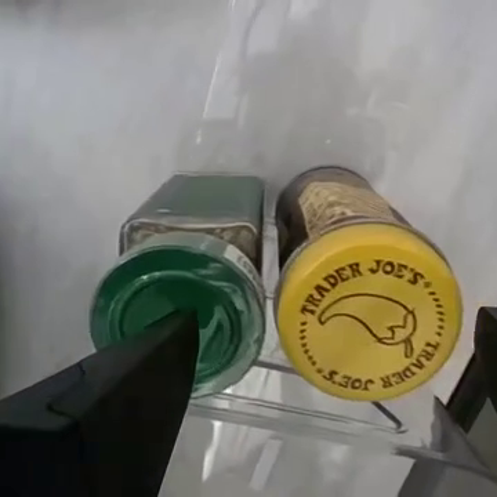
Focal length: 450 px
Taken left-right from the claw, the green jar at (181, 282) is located 1.5 inches to the left.
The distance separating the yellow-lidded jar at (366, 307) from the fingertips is 0.4 inches.
